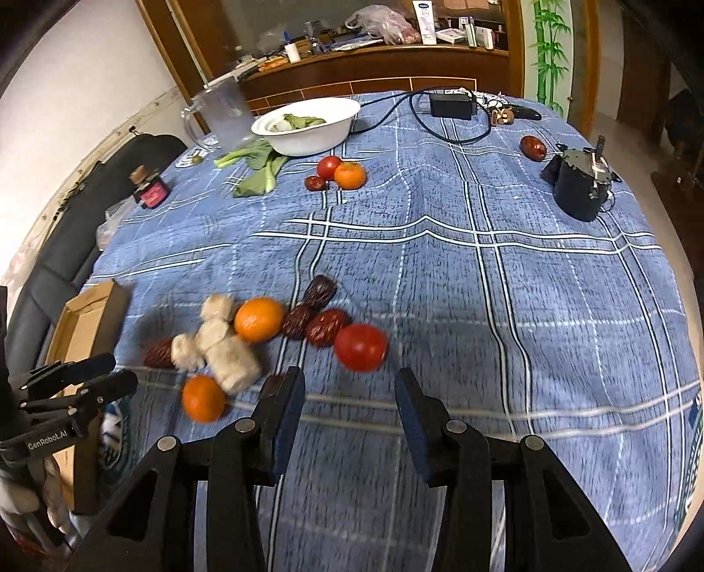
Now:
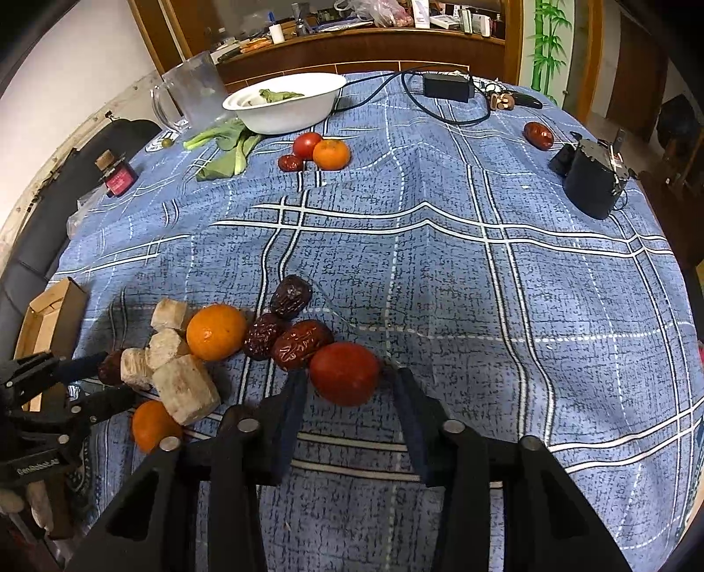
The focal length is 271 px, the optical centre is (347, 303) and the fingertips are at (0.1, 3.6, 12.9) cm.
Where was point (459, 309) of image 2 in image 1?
[452, 300]
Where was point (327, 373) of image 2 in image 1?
[347, 344]
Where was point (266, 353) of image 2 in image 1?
[301, 333]
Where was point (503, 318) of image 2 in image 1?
[489, 307]
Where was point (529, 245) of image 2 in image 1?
[515, 247]
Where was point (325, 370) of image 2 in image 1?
[346, 342]
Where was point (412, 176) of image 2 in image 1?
[417, 194]
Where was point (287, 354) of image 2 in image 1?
[317, 333]
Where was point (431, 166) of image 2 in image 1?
[432, 185]
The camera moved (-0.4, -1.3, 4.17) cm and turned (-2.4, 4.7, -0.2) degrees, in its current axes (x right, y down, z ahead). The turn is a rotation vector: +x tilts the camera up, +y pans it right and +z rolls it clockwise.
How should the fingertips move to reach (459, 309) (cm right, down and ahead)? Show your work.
Match in image 1: (452, 300)
Lens distortion: small
With the camera's turn undone = (452, 300) rotated by (2.4, -4.7, 0.2) degrees = (427, 289)
Parallax in x = 427 - 459 = -32 px
Pixels from centre = 427 - 347 = 80 px
Depth = (focal length × move right - pixels from centre × move ahead) / parallax = (271 × (-0.4) - 80 × 4.17) / (-32) = (-108.4 - 333.6) / (-32) = -442 / (-32) = 13.8 cm
Right of the camera ≈ 6.0 cm
Down from the camera ≈ 0.3 cm
Offset = (right, down, depth) - fingertips = (6.0, 0.3, 13.8) - (0.1, 3.6, 12.9) = (5.9, -3.3, 0.9) cm
Between the fingers? no
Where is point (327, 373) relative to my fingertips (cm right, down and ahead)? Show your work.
Match in image 1: (347, 344)
Lens distortion: small
With the camera's turn undone = (347, 344) rotated by (2.4, -4.7, 0.2) degrees = (325, 333)
Parallax in y = 333 - 373 = -40 px
Pixels from centre = 333 - 303 = 30 px
Depth = (focal length × move down - pixels from centre × move ahead) / parallax = (271 × (-1.3) - 30 × 4.17) / (-40) = (-352.3 - 125.1) / (-40) = -477.4 / (-40) = 11.9 cm
Right of the camera = (x - centre x) × depth / focal length = (327 - 347) × 11.9 / 271 = -0.9 cm
Down from the camera = (y - centre y) × depth / focal length = (373 - 303) × 11.9 / 271 = 3.1 cm
Offset = (right, down, depth) - fingertips = (-0.9, 3.1, 11.9) - (0.1, 3.6, 12.9) = (-1.0, -0.5, -1.0) cm
Between the fingers? yes
